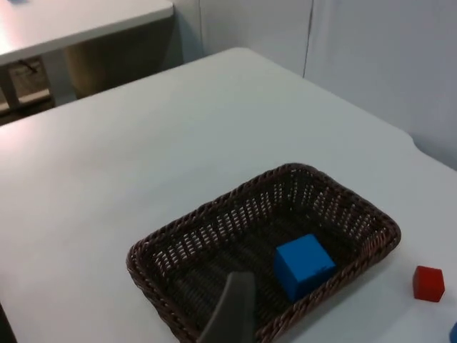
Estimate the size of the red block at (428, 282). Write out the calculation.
Actual size ≈ 3.9 cm
Edges: (426, 300), (431, 268)
Size in the image = √((431 − 426)² + (300 − 268)²) = 32 px
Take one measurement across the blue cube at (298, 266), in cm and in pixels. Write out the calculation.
Actual size ≈ 6.5 cm
Edges: (278, 279), (324, 250)
Size in the image = √((324 − 278)² + (279 − 250)²) = 54 px
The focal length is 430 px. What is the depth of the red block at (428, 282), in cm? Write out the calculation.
Depth = focal length × actual size / size in the image = 430 × 3.9 / 32 = 52.4 cm
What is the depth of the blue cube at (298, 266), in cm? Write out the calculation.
Depth = focal length × actual size / size in the image = 430 × 6.5 / 54 = 51.8 cm
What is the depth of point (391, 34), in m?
0.734
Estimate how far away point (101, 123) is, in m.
0.810
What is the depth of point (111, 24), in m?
1.089
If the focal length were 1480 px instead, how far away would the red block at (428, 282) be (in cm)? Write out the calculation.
Depth = focal length × actual size / size in the image = 1480 × 3.9 / 32 = 180.4 cm
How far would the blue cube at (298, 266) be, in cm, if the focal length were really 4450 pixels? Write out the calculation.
Depth = focal length × actual size / size in the image = 4450 × 6.5 / 54 = 535.6 cm
